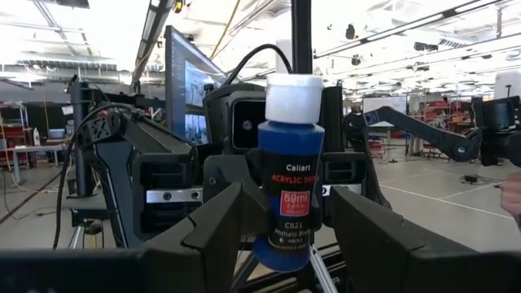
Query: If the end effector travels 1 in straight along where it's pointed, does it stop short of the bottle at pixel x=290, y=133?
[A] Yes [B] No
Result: B
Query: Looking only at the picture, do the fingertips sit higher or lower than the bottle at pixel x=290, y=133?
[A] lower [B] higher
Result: A
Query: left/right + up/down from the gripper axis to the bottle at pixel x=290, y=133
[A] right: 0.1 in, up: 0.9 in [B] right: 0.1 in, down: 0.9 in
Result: A
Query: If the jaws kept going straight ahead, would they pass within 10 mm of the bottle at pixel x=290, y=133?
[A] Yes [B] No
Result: B
